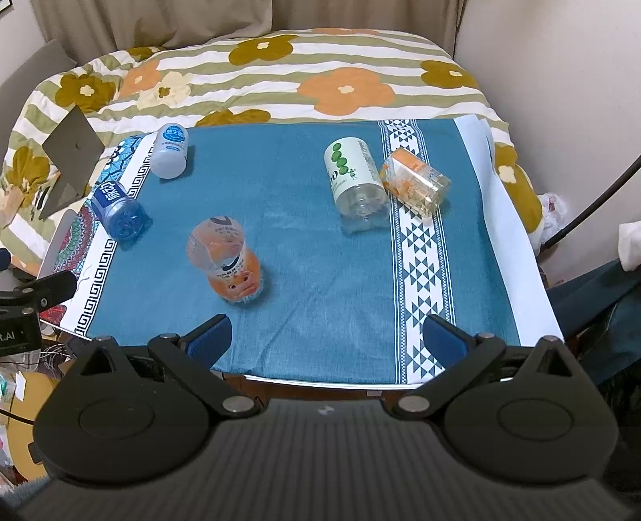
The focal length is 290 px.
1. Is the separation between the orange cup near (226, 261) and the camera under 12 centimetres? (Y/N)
N
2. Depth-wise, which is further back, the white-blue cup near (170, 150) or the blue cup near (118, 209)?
The white-blue cup.
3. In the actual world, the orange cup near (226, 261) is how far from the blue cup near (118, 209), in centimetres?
Somewhere around 21.2 centimetres.
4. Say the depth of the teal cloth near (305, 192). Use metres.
Maybe 0.405 metres.
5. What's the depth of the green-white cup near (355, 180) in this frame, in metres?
I'd say 0.333 metres.
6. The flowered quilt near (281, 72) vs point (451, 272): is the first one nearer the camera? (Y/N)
N
